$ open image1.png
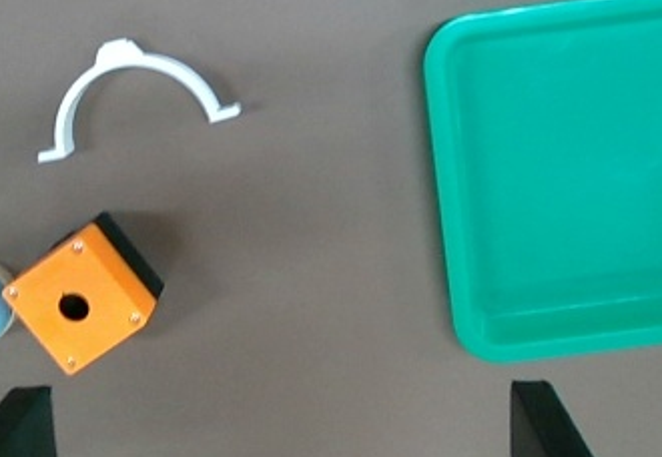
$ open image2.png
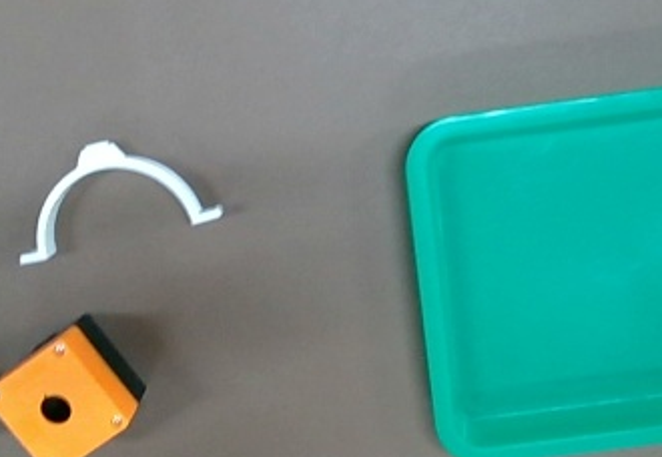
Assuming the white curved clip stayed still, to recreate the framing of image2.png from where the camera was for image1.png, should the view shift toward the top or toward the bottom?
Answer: toward the top
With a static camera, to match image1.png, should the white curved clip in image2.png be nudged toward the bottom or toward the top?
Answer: toward the top
